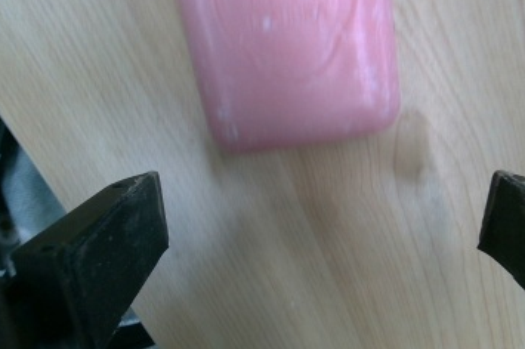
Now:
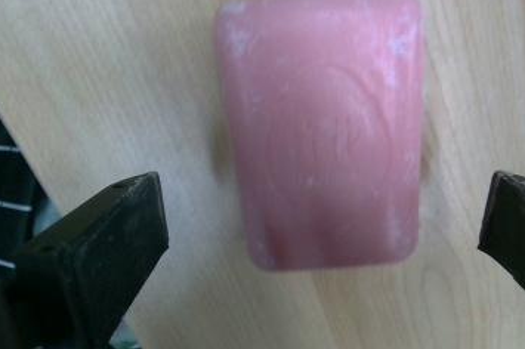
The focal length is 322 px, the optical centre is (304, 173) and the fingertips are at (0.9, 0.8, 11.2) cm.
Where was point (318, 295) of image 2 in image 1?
[305, 211]
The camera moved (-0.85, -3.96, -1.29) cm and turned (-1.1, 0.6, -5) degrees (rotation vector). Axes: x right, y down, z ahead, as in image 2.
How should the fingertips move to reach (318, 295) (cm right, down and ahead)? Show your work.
Match in image 1: (305, 211)
Lens distortion: small
Corrected for the turn = (305, 211) rotated by (1.1, -0.6, 5) degrees = (299, 205)
Disparity in y = 205 - 295 = -90 px
Pixels from centre = 205 - 173 = 32 px
Depth = (focal length * move down - pixels from centre * move ahead) / disparity = (322 * (-3.96) - 32 * (-1.29)) / (-90) = (-1275.12 - (-41.28)) / (-90) = -1233.84 / (-90) = 13.7 cm
Right of the camera = (x - centre x) * depth / focal length = (318 - 304) * 13.7 / 322 = 0.6 cm
Down from the camera = (y - centre y) * depth / focal length = (295 - 173) * 13.7 / 322 = 5.2 cm
From the fingertips = (right, down, depth) - fingertips = (0.6, 5.2, 13.7) - (0.9, 0.8, 11.2) = (-0.3, 4.4, 2.5) cm
Between the fingers? no
